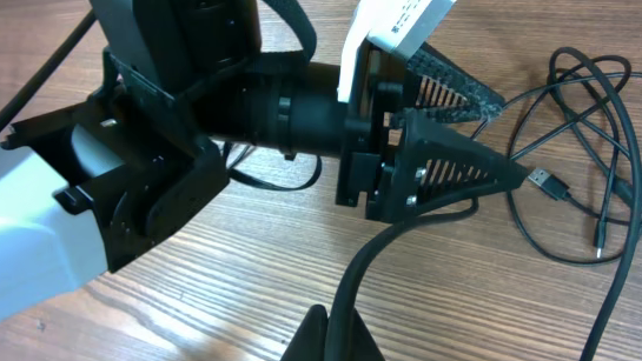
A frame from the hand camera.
Query: How far from the camera would you say the surface at x=520, y=204 is? No need to be exact. Answer in a sentence.
Result: In camera coordinates, the surface at x=520, y=204 has a depth of 31 centimeters.
Query: How far from the camera would you say the surface at x=153, y=152 is? No need to be exact. Answer in a sentence.
Result: In camera coordinates, the surface at x=153, y=152 has a depth of 18 centimeters.
Query: How far from the camera would you say the surface at x=330, y=54 is? No need to be exact. Answer in a sentence.
Result: In camera coordinates, the surface at x=330, y=54 has a depth of 37 centimeters.
Query: How far from the camera would you say the surface at x=531, y=0 is? No need to be exact. Answer in a sentence.
Result: In camera coordinates, the surface at x=531, y=0 has a depth of 31 centimeters.
Query: How far from the camera would you say the surface at x=379, y=358 is? No need to be exact. Answer in a sentence.
Result: In camera coordinates, the surface at x=379, y=358 has a depth of 7 centimeters.
